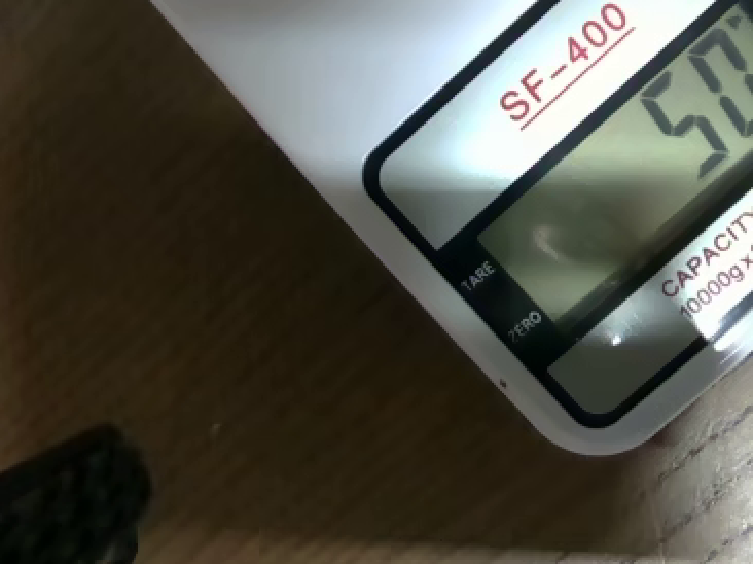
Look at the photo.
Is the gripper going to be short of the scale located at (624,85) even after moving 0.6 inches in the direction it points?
yes
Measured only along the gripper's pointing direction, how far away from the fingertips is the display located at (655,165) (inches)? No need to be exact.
1 inch
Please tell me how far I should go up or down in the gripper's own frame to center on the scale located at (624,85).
1.9 inches up
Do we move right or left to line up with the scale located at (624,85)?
right
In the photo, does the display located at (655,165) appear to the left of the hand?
no
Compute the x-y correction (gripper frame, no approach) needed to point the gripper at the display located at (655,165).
1.2 inches to the right / 1.5 inches up
